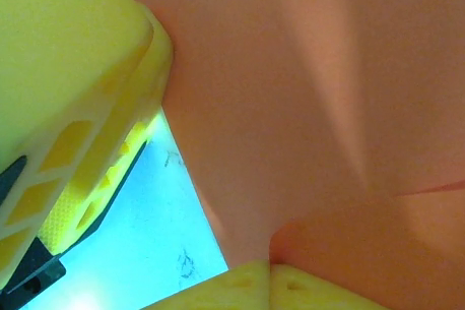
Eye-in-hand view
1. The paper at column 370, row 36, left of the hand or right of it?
Right.
